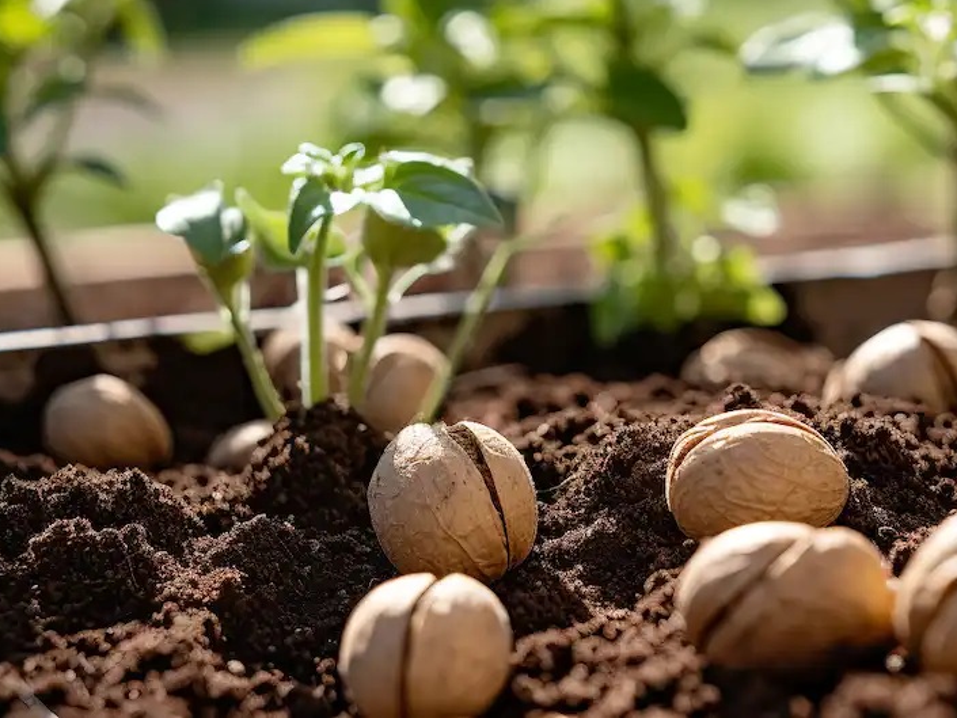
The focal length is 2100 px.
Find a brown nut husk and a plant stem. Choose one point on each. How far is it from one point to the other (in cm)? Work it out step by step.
Brown nut husk: pixel (785, 596), depth ~ 41.1 cm
Plant stem: pixel (314, 320), depth ~ 50.9 cm
Difference in the image plane ~ 11.4 cm
Depth difference = 50.9 - 41.1 = 9.8 cm
Distance = sqrt(difference in the image plane**2 + depth difference**2) = sqrt(11.4**2 + 9.8**2) = 15.0 cm
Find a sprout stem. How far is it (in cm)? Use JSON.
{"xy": [467, 327], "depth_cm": 56.6}
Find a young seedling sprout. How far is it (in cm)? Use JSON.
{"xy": [224, 272], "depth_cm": 51.0}
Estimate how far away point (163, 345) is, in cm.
62.0
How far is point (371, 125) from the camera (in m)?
0.673
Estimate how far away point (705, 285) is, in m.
0.654
